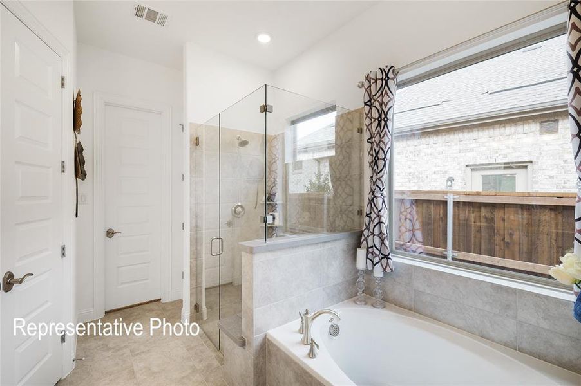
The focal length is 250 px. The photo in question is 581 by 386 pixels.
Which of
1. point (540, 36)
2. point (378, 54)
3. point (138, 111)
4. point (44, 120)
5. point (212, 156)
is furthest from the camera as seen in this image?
point (138, 111)

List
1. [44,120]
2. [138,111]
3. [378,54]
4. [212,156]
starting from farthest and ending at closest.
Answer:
1. [138,111]
2. [212,156]
3. [378,54]
4. [44,120]

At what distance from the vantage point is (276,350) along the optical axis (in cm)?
147

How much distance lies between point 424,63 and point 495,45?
1.23ft

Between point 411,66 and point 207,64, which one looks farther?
point 207,64

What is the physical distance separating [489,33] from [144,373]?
3.18 meters

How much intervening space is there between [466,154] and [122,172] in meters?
3.26

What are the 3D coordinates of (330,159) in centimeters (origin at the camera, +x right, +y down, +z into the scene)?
(32, -27, 205)

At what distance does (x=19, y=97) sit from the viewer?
1445 mm

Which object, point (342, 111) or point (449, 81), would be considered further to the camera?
point (342, 111)

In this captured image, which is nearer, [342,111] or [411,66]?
[411,66]

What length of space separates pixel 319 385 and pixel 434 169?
152 centimetres

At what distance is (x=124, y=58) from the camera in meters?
2.82

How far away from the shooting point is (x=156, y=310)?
2900mm

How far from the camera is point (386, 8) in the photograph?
1943mm

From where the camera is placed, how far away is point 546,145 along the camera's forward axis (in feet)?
4.48

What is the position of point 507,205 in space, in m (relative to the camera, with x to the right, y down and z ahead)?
(1.27, 0.07, 1.48)

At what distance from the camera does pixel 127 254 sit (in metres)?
2.90

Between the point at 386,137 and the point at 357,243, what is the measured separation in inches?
34.4

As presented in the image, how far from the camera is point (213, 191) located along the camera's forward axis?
7.80 feet

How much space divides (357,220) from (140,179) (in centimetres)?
248

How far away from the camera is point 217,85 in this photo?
8.99ft

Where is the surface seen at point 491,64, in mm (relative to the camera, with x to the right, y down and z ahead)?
(1222, -780, 1542)
